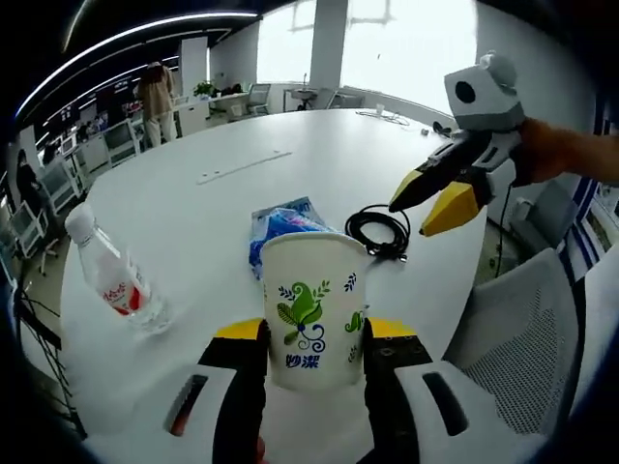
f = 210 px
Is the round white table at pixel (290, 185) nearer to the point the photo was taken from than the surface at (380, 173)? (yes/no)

yes

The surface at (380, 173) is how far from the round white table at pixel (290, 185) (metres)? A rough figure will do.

They're about 0.25 metres apart.

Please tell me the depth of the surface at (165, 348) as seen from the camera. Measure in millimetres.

It's about 163 millimetres away.

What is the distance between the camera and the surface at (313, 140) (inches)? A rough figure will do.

27 inches, roughly.

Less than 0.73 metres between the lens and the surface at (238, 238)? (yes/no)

yes

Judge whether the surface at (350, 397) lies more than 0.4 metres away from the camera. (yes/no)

no

